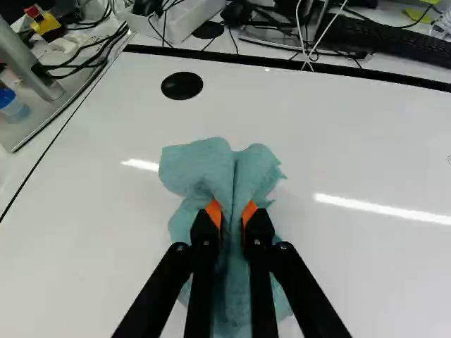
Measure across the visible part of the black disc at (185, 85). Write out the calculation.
Real size ≈ 8.5 cm
Opposite edges: (161, 85), (202, 85)
Size in the image = 202 - 161 = 41 px
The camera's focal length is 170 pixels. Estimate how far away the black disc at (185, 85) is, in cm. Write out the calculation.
Distance from the camera = focal length * real size / size in the image = 170 * 8.5 / 41 = 35.2 cm
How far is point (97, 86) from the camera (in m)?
0.342
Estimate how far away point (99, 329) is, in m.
0.167
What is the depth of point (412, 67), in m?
0.392
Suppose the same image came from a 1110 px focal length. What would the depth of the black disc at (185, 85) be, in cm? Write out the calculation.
Distance from the camera = focal length * real size / size in the image = 1110 * 8.5 / 41 = 230.1 cm
